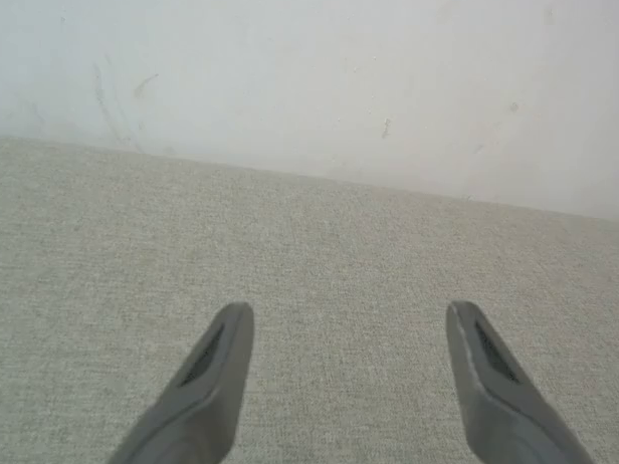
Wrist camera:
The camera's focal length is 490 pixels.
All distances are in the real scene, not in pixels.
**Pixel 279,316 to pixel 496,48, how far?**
363mm

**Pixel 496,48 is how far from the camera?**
459mm

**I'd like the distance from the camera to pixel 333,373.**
215mm

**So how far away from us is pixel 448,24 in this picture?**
445mm

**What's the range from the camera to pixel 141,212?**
298mm

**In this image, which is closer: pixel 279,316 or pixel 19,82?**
Pixel 279,316

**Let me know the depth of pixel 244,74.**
471mm

